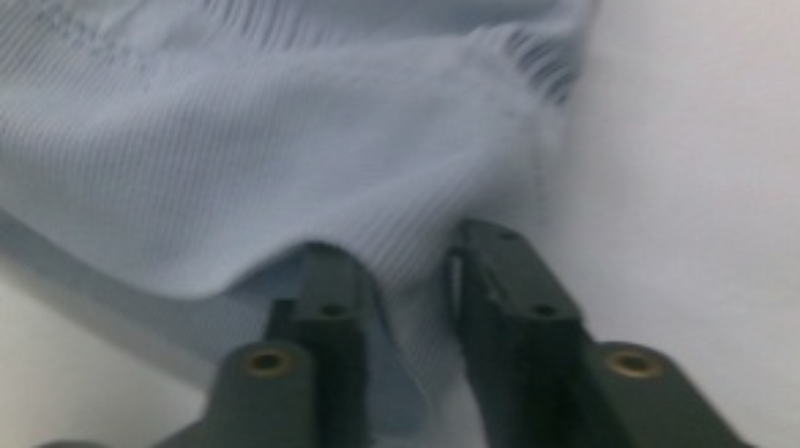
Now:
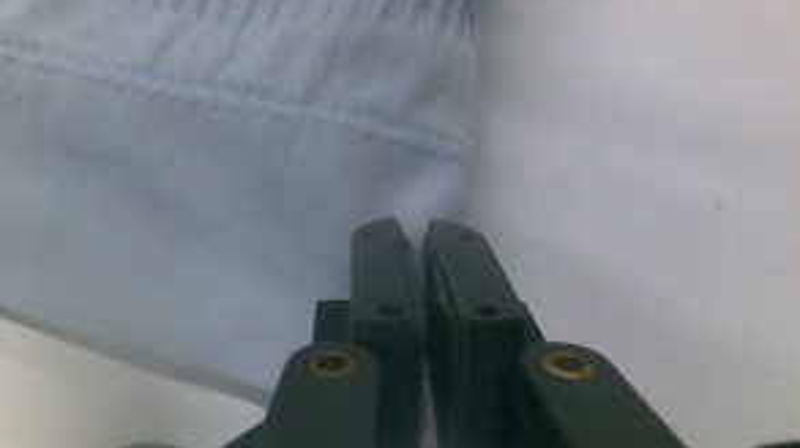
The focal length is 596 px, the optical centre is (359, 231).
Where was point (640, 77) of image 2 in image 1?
[723, 266]
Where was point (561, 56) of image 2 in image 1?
[645, 237]
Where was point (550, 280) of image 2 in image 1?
out of view
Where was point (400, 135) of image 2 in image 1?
hidden
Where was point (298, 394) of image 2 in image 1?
on the gripper
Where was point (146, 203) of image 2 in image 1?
hidden
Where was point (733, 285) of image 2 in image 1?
out of view
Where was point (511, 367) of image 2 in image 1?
on the gripper
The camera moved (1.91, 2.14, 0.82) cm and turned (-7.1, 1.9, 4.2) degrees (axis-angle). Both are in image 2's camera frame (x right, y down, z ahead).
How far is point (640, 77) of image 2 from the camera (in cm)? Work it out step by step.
Same point in image 1: (723, 266)
Lens distortion: small
With the camera's turn undone = (723, 266) rotated by (7.1, -1.9, -4.2) degrees = (696, 167)
Disparity in y = 167 - 77 = 90 px
Pixels from centre = 167 - 231 = -64 px
Depth = (focal length * move down - pixels from centre * move ahead) / disparity = (596 * 2.14 - (-64) * 0.82) / 90 = (1275.44 - (-52.48)) / 90 = 1327.92 / 90 = 14.8 cm
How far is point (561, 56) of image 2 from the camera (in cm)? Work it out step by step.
Same point in image 1: (645, 237)
Lens distortion: small
With the camera's turn undone = (645, 237) rotated by (7.1, -1.9, -4.2) degrees = (620, 143)
Disparity in y = 143 - 56 = 87 px
Pixels from centre = 143 - 231 = -88 px
Depth = (focal length * move down - pixels from centre * move ahead) / disparity = (596 * 2.14 - (-88) * 0.82) / 87 = (1275.44 - (-72.16)) / 87 = 1347.6 / 87 = 15.5 cm
